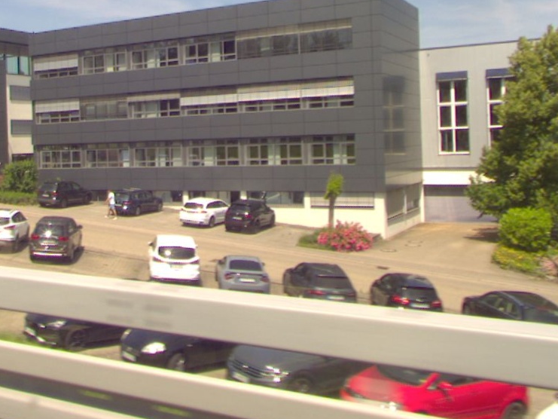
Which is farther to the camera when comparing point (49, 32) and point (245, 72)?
point (49, 32)

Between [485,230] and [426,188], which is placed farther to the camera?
[426,188]

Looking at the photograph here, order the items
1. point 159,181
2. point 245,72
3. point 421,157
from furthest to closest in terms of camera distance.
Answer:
1. point 421,157
2. point 159,181
3. point 245,72

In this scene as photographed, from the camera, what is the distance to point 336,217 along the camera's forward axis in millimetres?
45345

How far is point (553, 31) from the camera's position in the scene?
140 ft

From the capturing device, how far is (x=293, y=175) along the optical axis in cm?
4587

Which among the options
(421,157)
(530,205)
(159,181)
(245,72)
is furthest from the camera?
(421,157)

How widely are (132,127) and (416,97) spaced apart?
19.5 m

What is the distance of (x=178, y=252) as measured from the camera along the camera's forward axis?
1062 inches

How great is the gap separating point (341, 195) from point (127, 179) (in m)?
15.0

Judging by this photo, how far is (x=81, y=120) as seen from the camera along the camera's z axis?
170 feet

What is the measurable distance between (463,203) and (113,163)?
24830 millimetres

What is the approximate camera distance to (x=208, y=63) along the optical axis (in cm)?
4744

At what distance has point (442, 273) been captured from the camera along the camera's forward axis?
35692mm

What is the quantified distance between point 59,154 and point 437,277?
108 feet

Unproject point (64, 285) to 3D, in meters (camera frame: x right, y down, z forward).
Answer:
(-7.61, 2.67, 25.75)

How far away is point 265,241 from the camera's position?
131 feet

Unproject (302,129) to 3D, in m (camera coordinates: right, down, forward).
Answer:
(1.29, -4.63, 45.34)

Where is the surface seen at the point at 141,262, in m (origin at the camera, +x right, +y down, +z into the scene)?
(-5.89, 2.23, 31.47)

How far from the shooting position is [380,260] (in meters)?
37.5

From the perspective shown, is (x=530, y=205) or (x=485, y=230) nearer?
(x=530, y=205)

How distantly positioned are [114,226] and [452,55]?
83.4ft

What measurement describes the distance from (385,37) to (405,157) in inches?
450
